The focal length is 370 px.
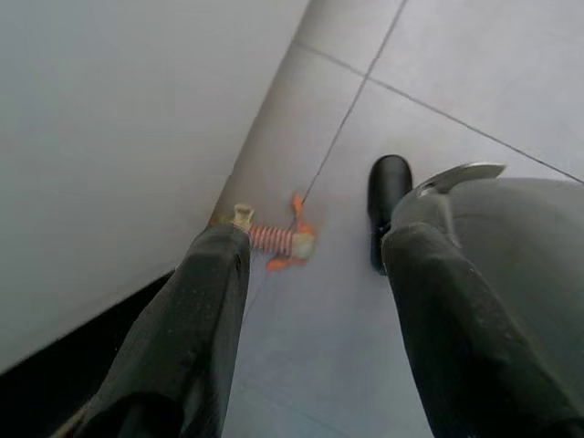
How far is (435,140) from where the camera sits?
0.586 metres

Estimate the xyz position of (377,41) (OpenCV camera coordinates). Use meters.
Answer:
(0.129, -0.275, 0.572)

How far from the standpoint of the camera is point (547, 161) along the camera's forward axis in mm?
567

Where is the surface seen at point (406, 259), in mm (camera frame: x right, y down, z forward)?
(27, 9, 88)

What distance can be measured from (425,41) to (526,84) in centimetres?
16.2

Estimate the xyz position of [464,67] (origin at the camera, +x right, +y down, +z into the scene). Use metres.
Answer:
(0.260, -0.230, 0.562)

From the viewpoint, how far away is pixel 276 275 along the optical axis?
0.640 metres

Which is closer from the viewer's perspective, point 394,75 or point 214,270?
point 214,270

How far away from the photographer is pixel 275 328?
2.134ft

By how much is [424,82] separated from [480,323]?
588 mm

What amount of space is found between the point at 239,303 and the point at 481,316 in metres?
0.050

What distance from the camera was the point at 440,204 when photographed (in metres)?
0.258

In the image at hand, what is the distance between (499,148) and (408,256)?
580 millimetres

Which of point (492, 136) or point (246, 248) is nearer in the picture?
point (246, 248)

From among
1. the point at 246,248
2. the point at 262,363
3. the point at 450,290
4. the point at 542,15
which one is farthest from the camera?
the point at 262,363

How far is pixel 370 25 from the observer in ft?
1.869

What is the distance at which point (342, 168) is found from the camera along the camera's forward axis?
609mm

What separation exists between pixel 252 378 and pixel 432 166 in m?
0.477

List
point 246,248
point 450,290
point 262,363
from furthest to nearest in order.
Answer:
1. point 262,363
2. point 246,248
3. point 450,290

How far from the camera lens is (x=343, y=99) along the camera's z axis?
0.595 metres

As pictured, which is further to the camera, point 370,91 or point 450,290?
point 370,91

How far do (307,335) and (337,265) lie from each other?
0.439ft

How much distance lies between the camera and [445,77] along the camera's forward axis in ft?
1.862
